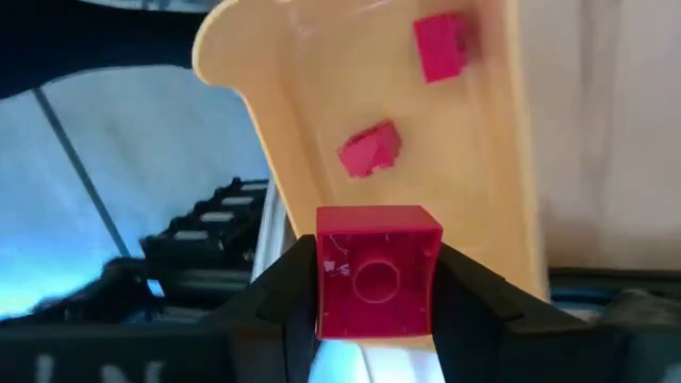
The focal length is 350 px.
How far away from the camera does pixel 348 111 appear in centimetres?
24.0

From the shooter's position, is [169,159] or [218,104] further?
[169,159]

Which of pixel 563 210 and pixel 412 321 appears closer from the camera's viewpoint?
pixel 412 321

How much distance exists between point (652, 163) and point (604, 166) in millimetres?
22

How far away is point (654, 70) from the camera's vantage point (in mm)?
176

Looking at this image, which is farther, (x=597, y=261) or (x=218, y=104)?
(x=218, y=104)

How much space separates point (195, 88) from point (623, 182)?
48.75 inches

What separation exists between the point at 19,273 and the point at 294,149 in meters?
2.820

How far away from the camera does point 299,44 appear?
22.6 cm

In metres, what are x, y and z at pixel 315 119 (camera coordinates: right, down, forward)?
(-0.017, -0.051, 0.249)

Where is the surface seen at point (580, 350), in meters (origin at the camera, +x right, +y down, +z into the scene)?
(0.031, 0.021, 0.044)

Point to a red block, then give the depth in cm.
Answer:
(377, 272), 9.0 cm

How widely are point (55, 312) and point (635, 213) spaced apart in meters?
0.490

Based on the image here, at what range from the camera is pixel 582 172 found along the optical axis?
21.0cm

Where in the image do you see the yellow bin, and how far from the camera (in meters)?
(276, 138), 0.229 meters

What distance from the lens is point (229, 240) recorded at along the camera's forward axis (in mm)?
368

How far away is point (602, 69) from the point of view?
18.3 cm

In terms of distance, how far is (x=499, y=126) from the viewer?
212 mm

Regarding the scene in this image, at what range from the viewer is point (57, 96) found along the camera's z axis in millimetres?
1460
